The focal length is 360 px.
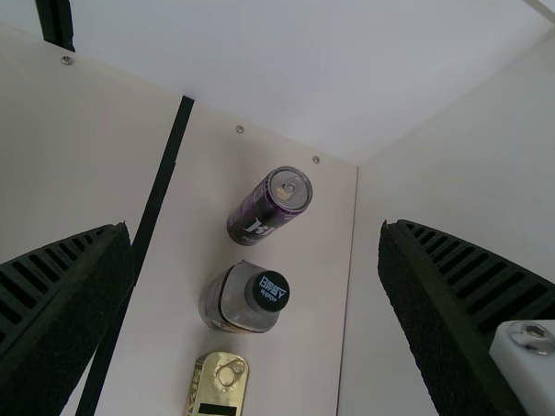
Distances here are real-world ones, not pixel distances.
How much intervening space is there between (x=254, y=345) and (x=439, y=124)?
0.385m

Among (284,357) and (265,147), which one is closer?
(284,357)

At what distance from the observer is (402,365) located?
41.4cm

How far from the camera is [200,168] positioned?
526 mm

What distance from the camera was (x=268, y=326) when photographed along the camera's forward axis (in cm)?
36.2

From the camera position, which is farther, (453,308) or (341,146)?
(341,146)

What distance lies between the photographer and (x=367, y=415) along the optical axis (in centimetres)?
44.0

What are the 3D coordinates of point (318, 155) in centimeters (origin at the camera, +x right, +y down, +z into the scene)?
(7.1, -9.0, 62.4)

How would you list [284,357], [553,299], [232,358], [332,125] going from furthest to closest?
[332,125]
[284,357]
[232,358]
[553,299]

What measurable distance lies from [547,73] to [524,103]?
0.033 m

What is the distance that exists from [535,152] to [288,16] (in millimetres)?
295

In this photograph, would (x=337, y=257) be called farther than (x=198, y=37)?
Yes

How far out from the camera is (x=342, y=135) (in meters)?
0.582

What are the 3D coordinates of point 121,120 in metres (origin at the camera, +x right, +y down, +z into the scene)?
(-0.216, -0.121, 0.502)

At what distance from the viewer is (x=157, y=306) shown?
44.2 centimetres

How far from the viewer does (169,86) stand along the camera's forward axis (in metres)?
0.543

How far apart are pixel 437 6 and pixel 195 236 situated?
0.390 meters

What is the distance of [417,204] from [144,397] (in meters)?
0.405

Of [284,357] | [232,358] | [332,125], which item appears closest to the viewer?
[232,358]

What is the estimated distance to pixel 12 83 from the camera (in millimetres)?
459

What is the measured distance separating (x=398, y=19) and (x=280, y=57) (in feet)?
0.486

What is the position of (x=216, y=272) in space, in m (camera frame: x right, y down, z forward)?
(-0.082, 0.086, 0.486)

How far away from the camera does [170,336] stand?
17.19 inches
